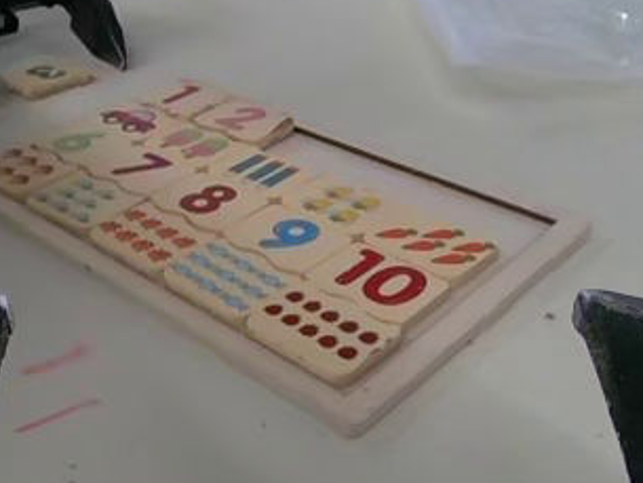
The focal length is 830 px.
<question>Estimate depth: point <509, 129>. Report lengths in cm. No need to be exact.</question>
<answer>Around 35 centimeters.</answer>
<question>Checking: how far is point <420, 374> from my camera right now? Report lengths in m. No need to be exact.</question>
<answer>0.22 meters from the camera.</answer>
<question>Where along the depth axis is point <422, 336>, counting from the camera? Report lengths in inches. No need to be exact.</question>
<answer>Roughly 9 inches.</answer>
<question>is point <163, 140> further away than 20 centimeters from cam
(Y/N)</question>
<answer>Y</answer>
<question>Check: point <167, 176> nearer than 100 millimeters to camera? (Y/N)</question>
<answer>N</answer>
